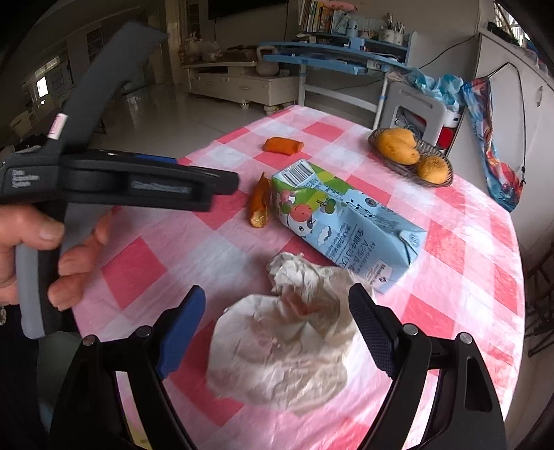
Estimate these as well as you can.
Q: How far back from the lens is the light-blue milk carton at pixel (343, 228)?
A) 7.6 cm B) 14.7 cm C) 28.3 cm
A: B) 14.7 cm
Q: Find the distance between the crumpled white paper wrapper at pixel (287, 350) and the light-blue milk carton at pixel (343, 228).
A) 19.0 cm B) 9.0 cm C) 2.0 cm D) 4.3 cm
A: B) 9.0 cm
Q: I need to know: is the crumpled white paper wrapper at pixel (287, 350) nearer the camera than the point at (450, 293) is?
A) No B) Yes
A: B) Yes
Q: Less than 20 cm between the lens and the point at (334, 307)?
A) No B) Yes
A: B) Yes
